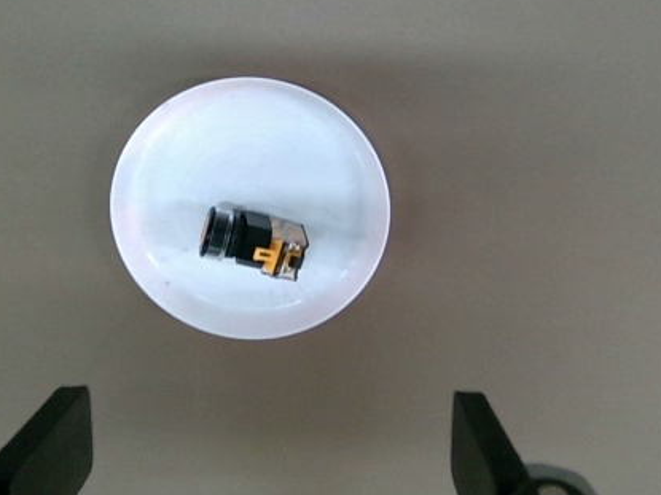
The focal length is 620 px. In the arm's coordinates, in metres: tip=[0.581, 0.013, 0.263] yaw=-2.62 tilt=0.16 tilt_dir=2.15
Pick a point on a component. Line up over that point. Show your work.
Component: at (266, 242)
Spot straight below the gripper: (293, 163)
Offset right in the picture ≈ -0.017 m
Offset up in the picture ≈ -0.043 m
Picture right, in the arm's axes = (cos(yaw), sin(yaw)) = (cos(-2.62), sin(-2.62)) = (-0.867, -0.498)
Picture up, in the arm's axes = (-sin(yaw), cos(yaw)) = (0.498, -0.867)
Move = offset right × picture right + offset up × picture up = -0.017 × (-0.867, -0.498) + (-0.043) × (0.498, -0.867) = (-0.007, 0.046) m
Target = tip + move = (0.581, 0.013) + (-0.007, 0.046) = (0.574, 0.059) m
Length of the move = √((-0.007)² + 0.046²) = 0.047 m
Lined up already (within 0.02 m)? 0.047 ≥ 0.02, so no
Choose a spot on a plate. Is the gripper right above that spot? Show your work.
Plate: at (266, 147)
Spot straight below the gripper: (293, 163)
Offset right in the picture ≈ -0.018 m
Offset up in the picture ≈ 0.011 m
Picture right, in the arm's axes = (cos(yaw), sin(yaw)) = (cos(-2.62), sin(-2.62)) = (-0.867, -0.498)
Picture up, in the arm's axes = (-sin(yaw), cos(yaw)) = (0.498, -0.867)
Move = offset right × picture right + offset up × picture up = -0.018 × (-0.867, -0.498) + 0.011 × (0.498, -0.867) = (0.021, -0.001) m
Target = tip + move = (0.581, 0.013) + (0.021, -0.001) = (0.602, 0.012) m
Length of the move = √(0.021² + (-0.001)²) = 0.021 m
Lined up (within 0.02 m)? 0.021 ≥ 0.02, so no
